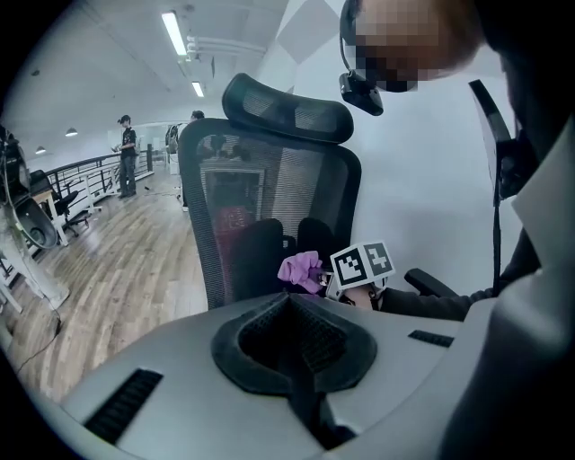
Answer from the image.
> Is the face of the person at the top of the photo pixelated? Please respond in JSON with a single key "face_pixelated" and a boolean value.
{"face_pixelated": true}
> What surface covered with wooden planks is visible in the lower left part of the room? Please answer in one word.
Floor
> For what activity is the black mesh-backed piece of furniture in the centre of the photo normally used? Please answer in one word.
Sitting
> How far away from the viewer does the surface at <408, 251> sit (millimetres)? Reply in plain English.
Approximately 350 millimetres.
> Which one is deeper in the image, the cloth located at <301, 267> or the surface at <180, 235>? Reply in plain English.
The surface at <180, 235>, by depth.
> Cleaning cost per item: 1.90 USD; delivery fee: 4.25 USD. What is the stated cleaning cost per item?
1.90 USD per item
